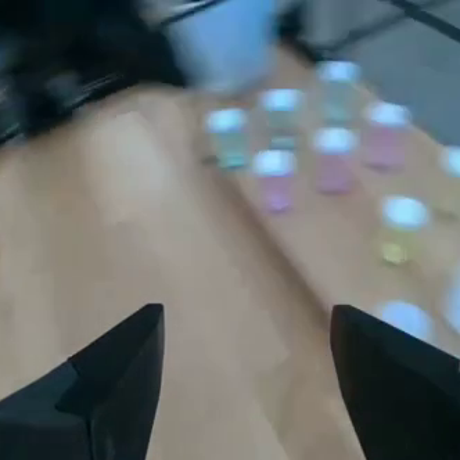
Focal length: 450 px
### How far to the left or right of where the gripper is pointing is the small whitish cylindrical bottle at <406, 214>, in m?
0.140 metres to the right.

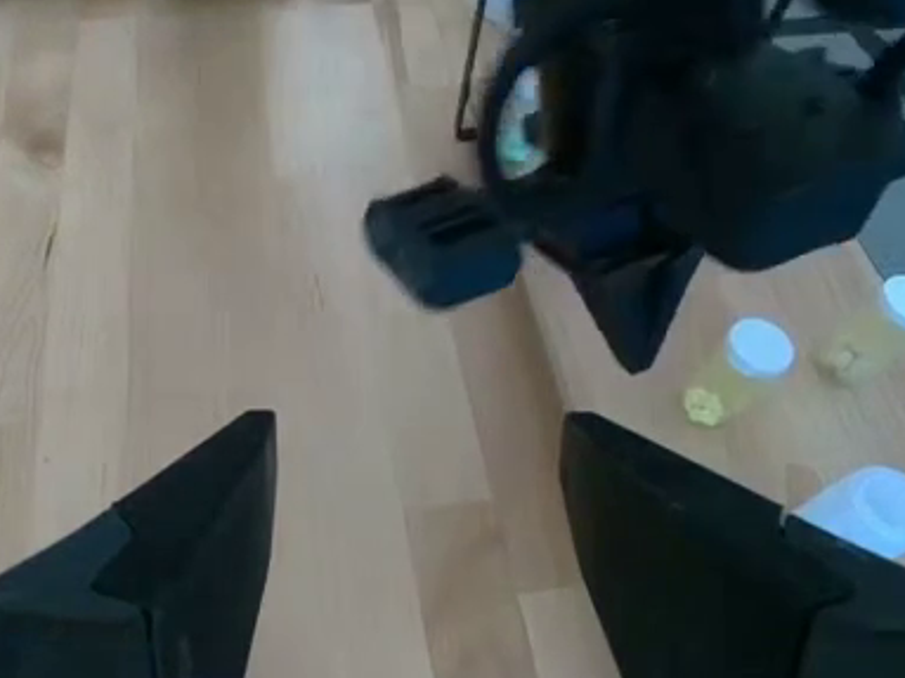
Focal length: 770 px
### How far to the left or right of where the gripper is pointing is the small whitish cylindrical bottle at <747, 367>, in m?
0.161 metres to the right.

